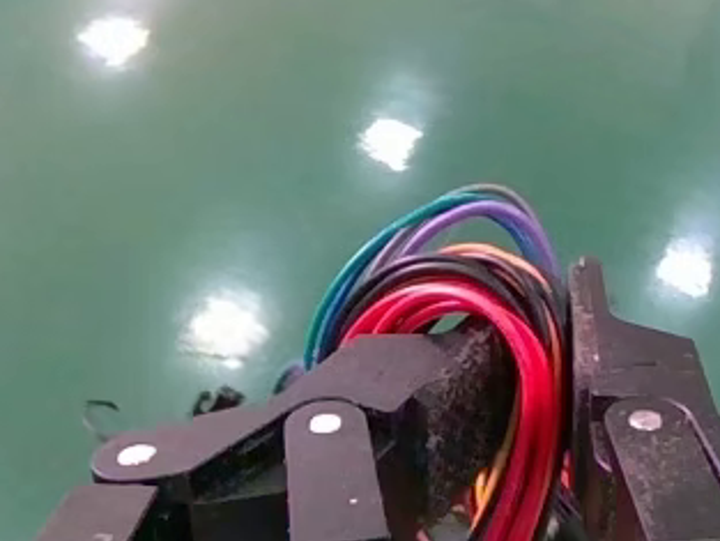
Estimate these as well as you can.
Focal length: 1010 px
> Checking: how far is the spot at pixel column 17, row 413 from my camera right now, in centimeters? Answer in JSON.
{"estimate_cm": 153}
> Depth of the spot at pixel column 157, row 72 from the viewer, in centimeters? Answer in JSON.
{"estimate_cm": 231}
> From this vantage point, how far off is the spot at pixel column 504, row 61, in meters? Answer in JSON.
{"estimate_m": 2.66}
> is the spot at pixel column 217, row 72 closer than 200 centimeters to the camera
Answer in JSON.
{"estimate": false}
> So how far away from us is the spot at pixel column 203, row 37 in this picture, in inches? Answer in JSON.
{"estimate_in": 97}
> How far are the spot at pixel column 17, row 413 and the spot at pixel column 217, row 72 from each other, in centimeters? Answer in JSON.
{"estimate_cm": 107}
